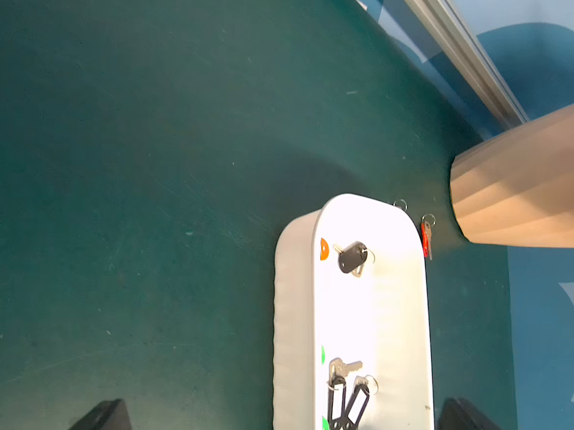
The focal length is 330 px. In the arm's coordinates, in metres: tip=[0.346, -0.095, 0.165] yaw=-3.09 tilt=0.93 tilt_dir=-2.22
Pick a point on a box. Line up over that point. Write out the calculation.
Box: at (396, 307)
Spot straight below the gripper: (126, 331)
Error right in the picture ≈ 0.252 m
Error up in the picture ≈ 0.002 m
Picture right, in the arm's axes = (cos(yaw), sin(yaw)) = (cos(-3.09), sin(-3.09)) = (-0.999, -0.052)
Picture up, in the arm's axes = (-sin(yaw), cos(yaw)) = (0.052, -0.999)
Move = error right × picture right + error up × picture up = 0.252 × (-0.999, -0.052) + 0.002 × (0.052, -0.999) = (-0.252, -0.015) m
New position = tip + move = (0.346, -0.095) + (-0.252, -0.015) = (0.094, -0.110) m
Distance to move = √((-0.252)² + (-0.015)²) = 0.252 m
Lined up before moving (within 0.02 m)? 0.252 ≥ 0.02, so no
